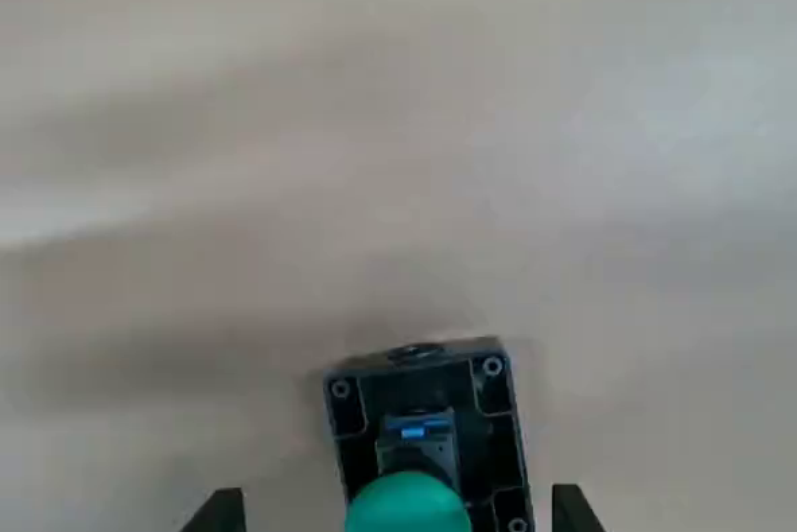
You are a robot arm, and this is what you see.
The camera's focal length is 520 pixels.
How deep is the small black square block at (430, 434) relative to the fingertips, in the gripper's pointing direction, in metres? 0.037 m
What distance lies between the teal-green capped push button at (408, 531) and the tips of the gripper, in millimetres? 17 mm
